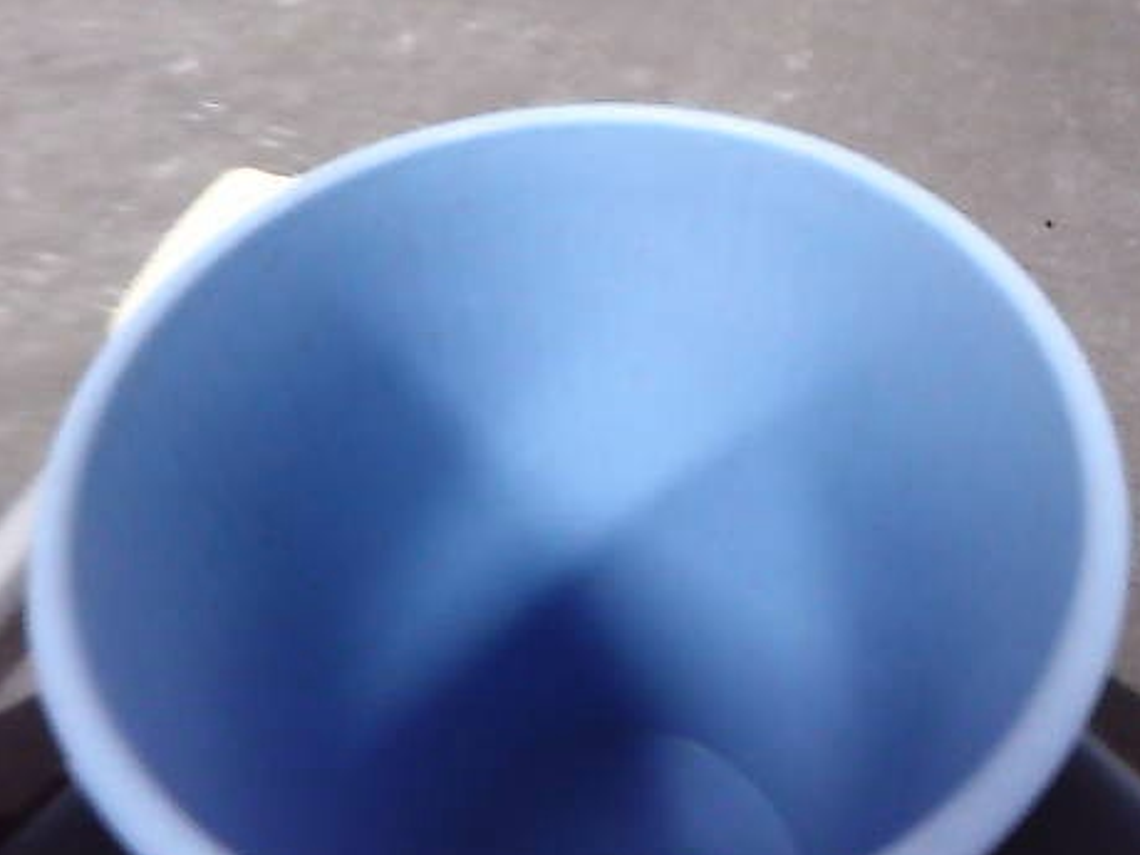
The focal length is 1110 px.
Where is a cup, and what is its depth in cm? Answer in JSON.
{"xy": [605, 482], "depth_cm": 13.4}
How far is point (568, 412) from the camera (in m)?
0.13
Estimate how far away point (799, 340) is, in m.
0.11
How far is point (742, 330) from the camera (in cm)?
11.6
